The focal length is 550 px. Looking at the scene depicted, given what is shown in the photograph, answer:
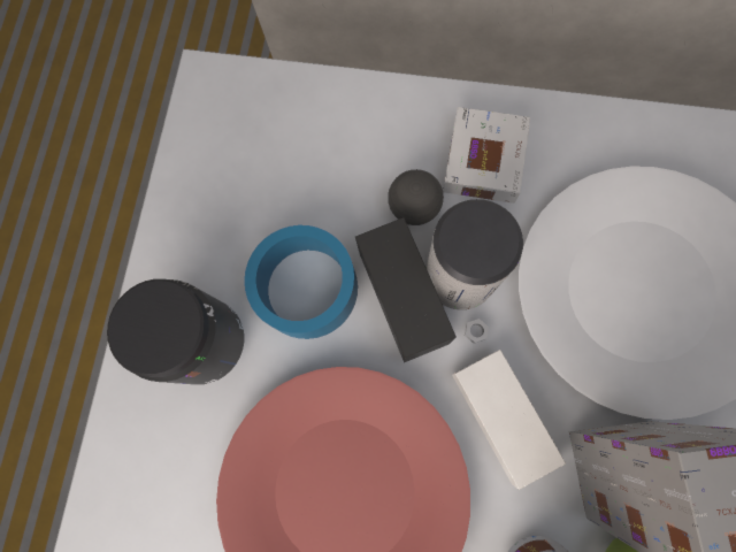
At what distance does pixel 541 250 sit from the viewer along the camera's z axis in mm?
508

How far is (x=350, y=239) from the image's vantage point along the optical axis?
53.5cm

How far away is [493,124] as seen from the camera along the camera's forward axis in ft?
1.719

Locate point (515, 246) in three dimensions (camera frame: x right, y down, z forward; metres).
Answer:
(0.107, -0.021, 0.400)

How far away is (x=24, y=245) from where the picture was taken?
1.278 metres

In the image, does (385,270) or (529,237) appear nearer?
(385,270)

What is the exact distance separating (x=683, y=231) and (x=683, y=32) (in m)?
0.373

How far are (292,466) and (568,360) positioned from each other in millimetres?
261

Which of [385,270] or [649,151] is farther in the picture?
[649,151]

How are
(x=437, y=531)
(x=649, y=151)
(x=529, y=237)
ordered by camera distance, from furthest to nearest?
(x=649, y=151)
(x=529, y=237)
(x=437, y=531)

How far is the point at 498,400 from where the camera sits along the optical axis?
0.466 m

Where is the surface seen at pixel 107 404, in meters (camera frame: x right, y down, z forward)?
(-0.243, 0.119, 0.513)

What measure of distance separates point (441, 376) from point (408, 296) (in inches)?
3.69

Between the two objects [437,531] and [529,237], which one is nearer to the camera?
[437,531]

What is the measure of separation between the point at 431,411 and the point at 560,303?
15.5 cm

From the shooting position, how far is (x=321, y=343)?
0.515 meters

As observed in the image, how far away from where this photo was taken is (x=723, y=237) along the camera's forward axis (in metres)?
0.505

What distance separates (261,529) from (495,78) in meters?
0.745

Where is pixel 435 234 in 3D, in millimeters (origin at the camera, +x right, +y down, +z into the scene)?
(50, -31, 409)

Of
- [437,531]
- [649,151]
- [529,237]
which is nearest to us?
[437,531]

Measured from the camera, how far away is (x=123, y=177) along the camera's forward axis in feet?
4.274

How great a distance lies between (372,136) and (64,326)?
0.990 meters

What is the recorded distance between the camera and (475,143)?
521 millimetres
